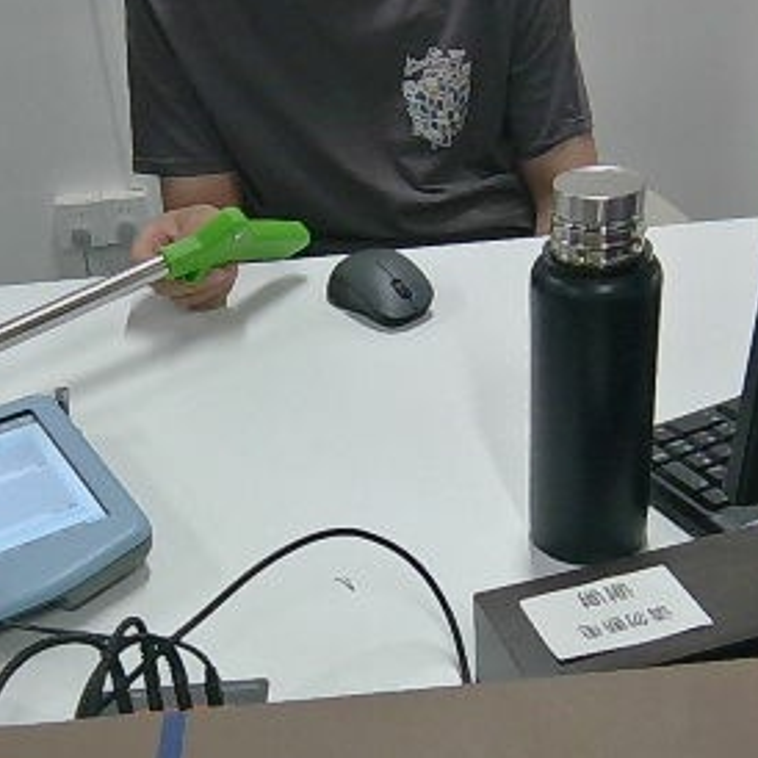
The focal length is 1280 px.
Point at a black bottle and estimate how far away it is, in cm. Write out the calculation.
Position in the image: (593, 280)
Opposite edges: (531, 364), (653, 365)
Apparent size = √((653 - 531)² + (365 - 364)²) = 122 px
Physical size ≈ 6.5 cm
Depth = focal length · physical size / apparent size = 1280 · 6.5 / 122 = 68.2 cm
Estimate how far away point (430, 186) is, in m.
1.36
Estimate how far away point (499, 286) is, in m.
1.08
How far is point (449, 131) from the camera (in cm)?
132.7
